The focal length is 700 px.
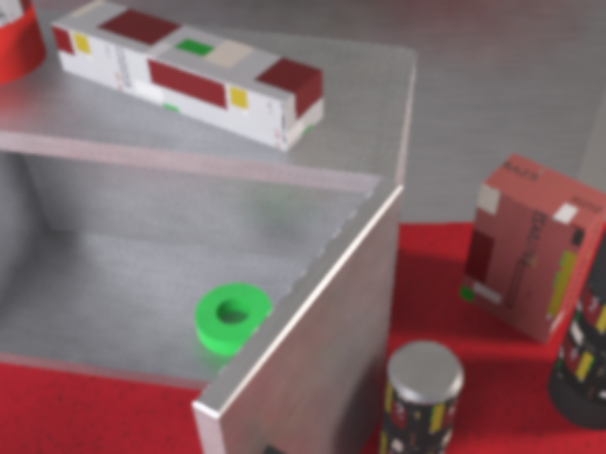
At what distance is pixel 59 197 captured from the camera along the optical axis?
0.737m

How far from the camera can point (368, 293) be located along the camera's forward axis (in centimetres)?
43.9

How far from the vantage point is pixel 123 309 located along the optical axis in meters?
0.688

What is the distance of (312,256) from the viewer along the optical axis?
0.721 meters

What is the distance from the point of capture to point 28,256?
73.6 centimetres

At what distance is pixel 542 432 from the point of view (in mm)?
592

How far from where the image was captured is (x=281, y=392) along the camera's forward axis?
368mm

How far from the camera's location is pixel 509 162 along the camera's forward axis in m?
0.622

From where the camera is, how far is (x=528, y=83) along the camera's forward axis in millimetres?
938

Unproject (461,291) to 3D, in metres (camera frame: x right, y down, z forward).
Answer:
(0.163, 0.065, 0.699)
